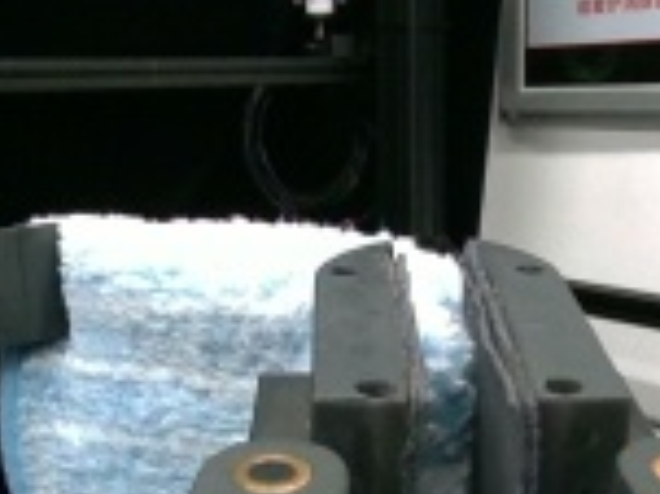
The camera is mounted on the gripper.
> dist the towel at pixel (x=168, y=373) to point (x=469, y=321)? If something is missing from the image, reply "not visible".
0.08 meters
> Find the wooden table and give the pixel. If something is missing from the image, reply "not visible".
not visible
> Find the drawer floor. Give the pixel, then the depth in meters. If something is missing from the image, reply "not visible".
not visible
